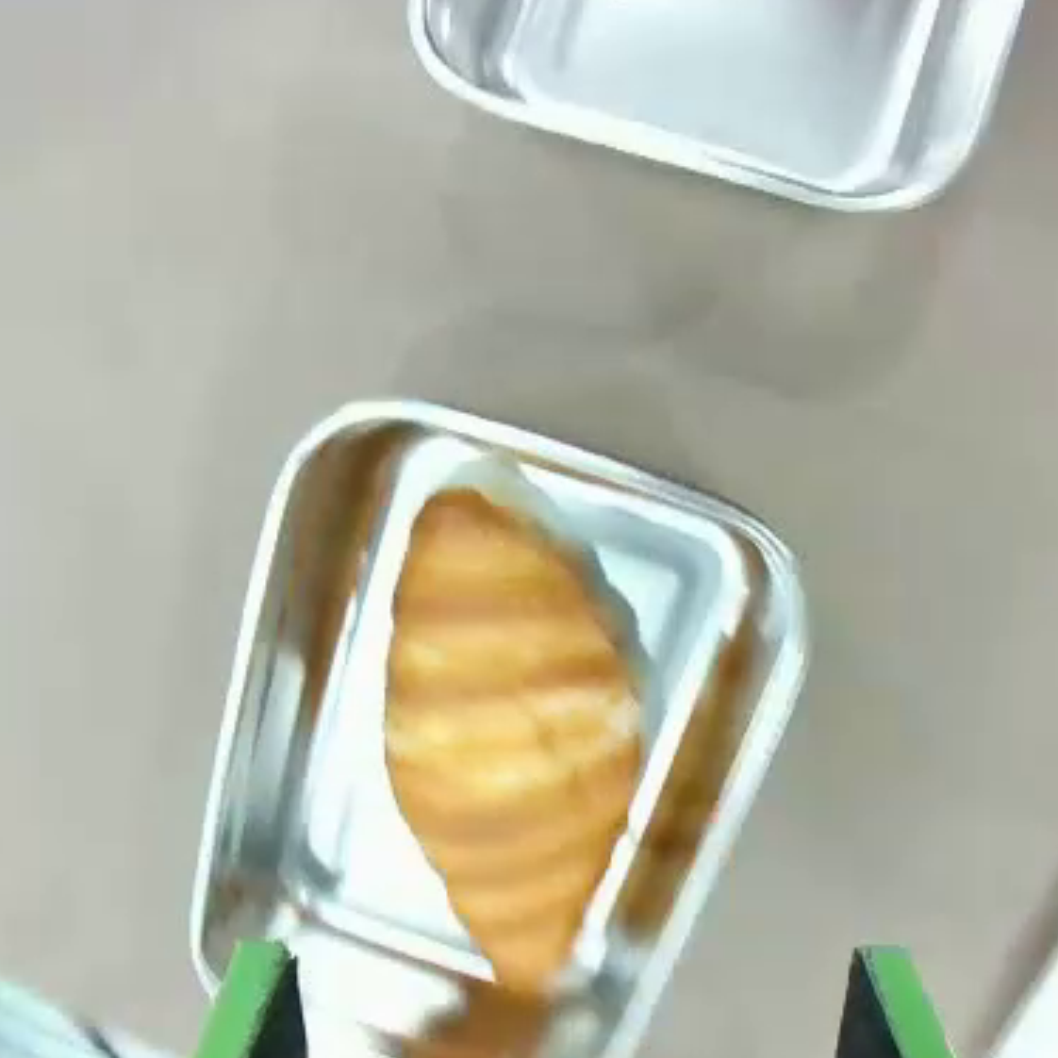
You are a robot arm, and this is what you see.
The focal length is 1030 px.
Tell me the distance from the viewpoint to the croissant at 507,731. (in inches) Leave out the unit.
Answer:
10.0
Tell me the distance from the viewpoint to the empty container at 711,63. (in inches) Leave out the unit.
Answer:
9.2
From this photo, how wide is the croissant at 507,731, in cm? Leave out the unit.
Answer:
6.7
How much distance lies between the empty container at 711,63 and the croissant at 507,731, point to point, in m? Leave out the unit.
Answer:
0.181
